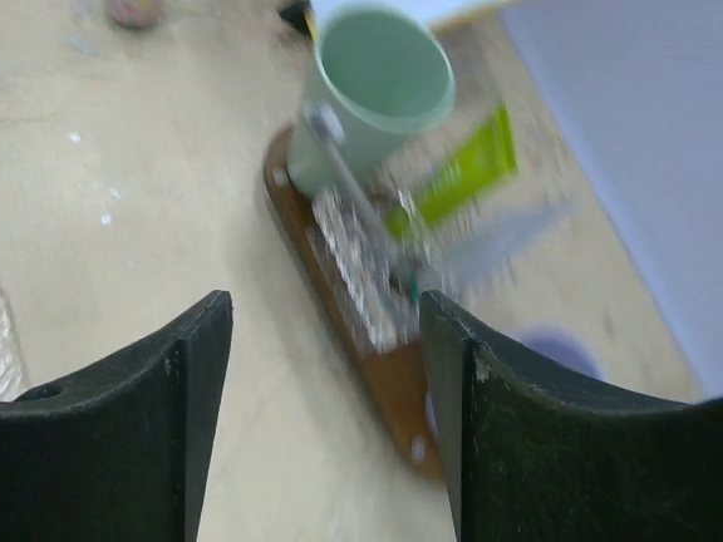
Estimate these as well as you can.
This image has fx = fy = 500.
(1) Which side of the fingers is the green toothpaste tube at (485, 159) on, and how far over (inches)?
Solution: 3.5 inches right
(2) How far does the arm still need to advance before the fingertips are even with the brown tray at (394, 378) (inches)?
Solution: 2.7 inches
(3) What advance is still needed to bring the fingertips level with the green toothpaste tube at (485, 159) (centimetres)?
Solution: 12.8 centimetres
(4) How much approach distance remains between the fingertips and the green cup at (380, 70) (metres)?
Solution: 0.222 metres
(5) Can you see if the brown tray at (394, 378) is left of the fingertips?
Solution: no
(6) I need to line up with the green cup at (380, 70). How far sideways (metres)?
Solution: 0.036 metres right
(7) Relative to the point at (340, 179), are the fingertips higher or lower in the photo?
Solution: lower
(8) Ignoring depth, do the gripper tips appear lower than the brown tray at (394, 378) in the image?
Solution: no
